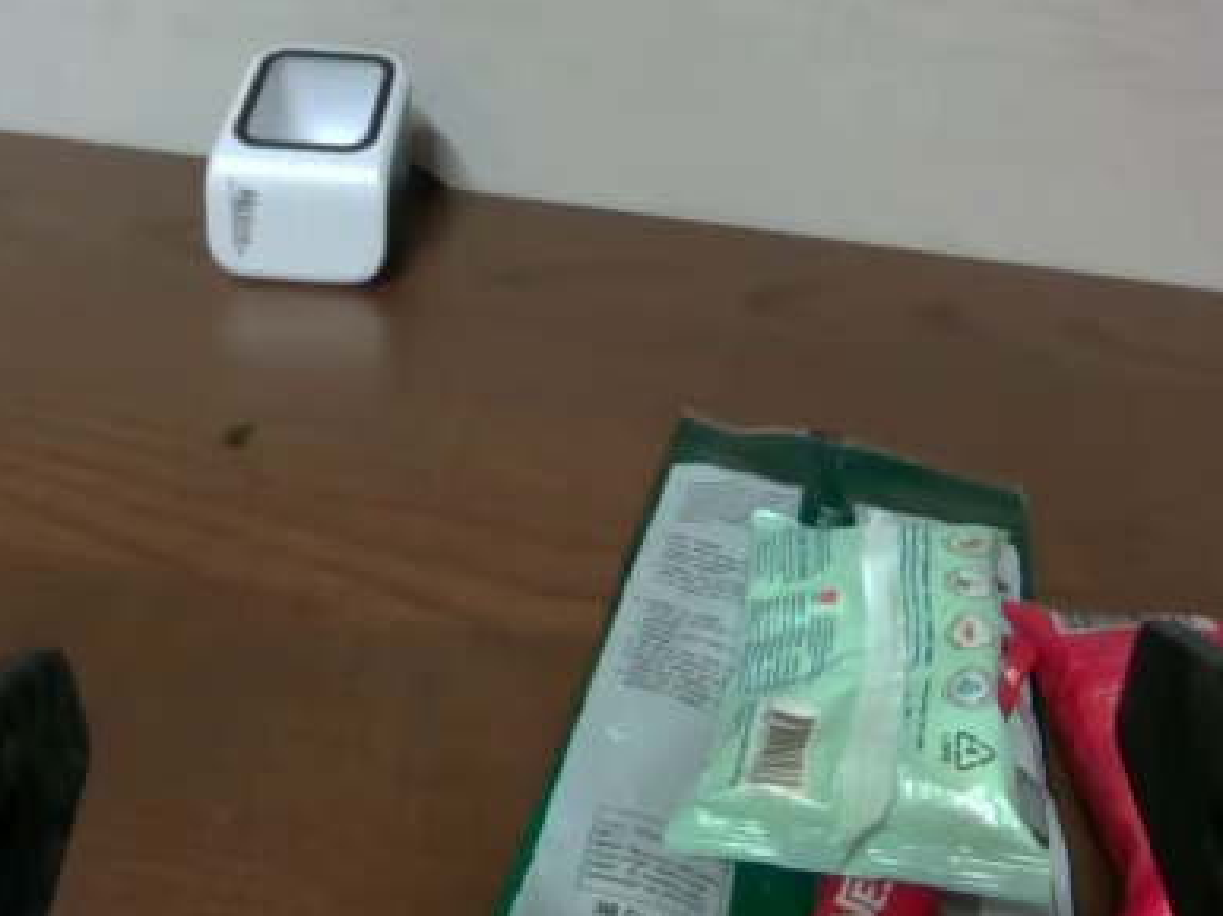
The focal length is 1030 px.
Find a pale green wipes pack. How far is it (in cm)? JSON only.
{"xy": [857, 784], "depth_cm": 24.5}
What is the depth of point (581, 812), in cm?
26.0
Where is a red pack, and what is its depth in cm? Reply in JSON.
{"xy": [1082, 641], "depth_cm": 30.5}
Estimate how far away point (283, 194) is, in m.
0.492
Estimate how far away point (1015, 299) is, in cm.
55.8
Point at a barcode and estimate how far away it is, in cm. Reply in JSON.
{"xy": [787, 724], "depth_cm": 26.6}
